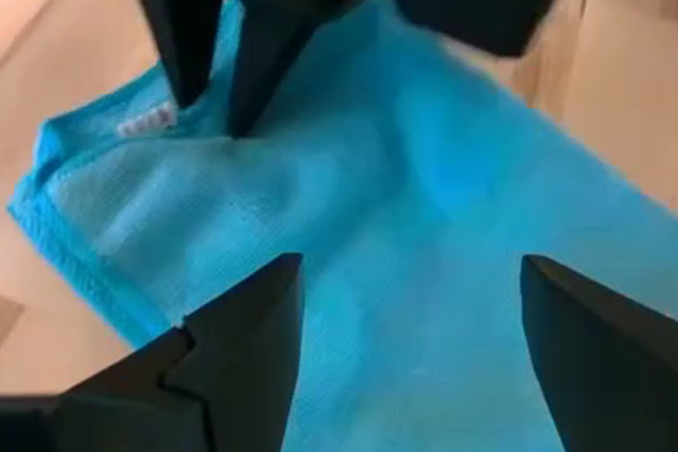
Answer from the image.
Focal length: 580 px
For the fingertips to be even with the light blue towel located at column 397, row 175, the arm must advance 9.8 centimeters.
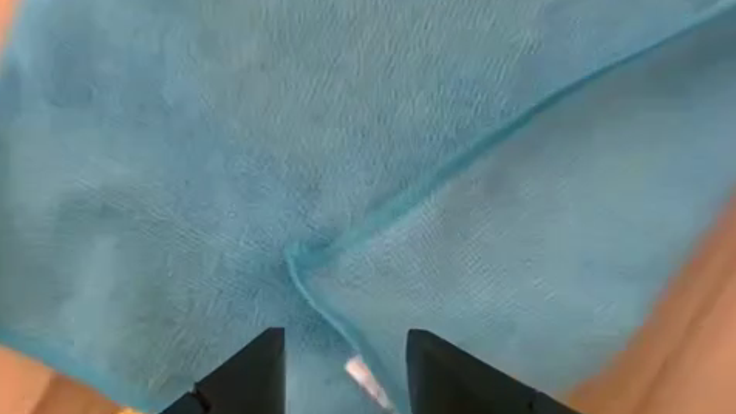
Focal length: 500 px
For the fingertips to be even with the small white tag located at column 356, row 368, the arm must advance 4.0 centimeters.
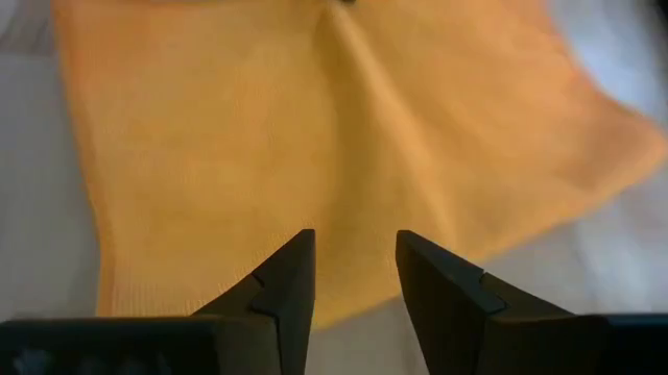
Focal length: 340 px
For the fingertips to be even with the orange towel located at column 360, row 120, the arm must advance 9.4 centimeters.
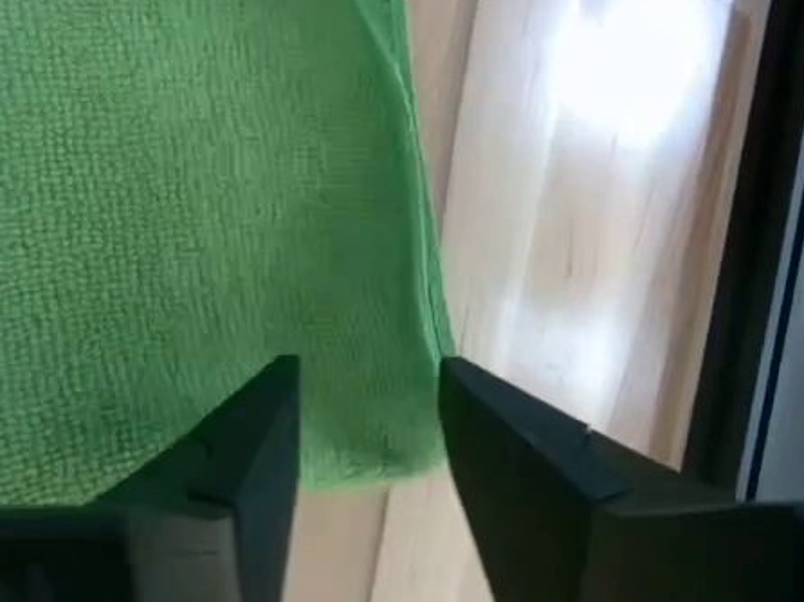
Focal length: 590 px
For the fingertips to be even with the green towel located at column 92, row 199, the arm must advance 2.6 centimeters.
